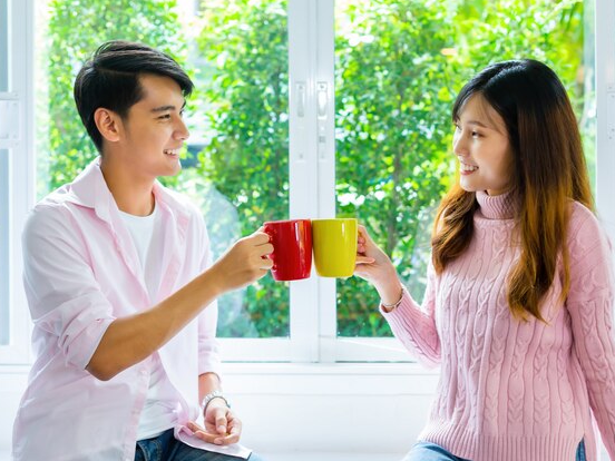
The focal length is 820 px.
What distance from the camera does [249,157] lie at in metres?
2.40

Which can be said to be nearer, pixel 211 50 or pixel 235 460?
pixel 235 460

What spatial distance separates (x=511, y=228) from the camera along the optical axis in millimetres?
1705

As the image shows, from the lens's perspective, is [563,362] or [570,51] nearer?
[563,362]

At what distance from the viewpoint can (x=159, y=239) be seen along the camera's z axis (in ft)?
5.70

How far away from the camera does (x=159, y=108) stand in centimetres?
170

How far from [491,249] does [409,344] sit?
0.29 metres

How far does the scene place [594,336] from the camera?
5.13 ft

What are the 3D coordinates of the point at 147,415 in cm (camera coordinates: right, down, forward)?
(-32, 37, 165)

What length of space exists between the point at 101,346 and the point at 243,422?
0.88 metres

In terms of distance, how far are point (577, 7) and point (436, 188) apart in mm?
647

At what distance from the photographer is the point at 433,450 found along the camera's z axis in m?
1.64

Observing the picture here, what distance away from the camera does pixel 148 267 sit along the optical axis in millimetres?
1707

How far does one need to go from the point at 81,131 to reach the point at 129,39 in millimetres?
308

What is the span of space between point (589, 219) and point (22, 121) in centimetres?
159

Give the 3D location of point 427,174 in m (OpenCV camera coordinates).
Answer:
(0.34, -0.16, 2.36)

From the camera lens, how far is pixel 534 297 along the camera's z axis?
1.57 metres

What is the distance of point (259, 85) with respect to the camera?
7.83ft

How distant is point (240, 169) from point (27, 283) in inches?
37.5

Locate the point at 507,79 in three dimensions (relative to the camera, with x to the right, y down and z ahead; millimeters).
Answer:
(405, -306, 1668)

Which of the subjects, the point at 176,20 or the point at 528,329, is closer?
the point at 528,329
